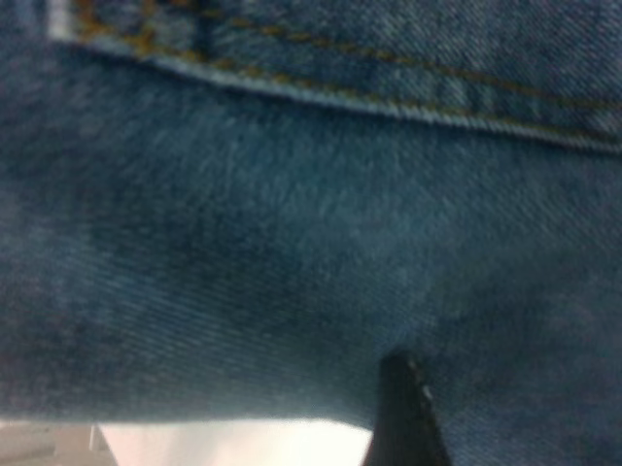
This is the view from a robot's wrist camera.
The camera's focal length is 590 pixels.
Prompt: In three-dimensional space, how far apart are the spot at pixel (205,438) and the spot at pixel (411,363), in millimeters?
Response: 264

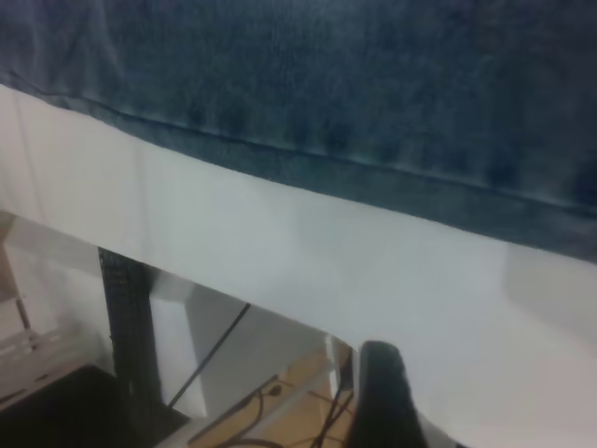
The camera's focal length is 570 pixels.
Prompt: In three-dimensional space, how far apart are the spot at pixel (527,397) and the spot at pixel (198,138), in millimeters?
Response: 156

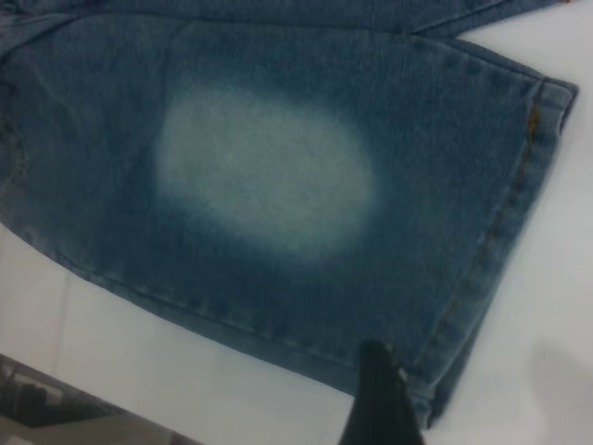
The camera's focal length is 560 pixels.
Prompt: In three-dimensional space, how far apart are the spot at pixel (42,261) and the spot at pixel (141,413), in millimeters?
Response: 154

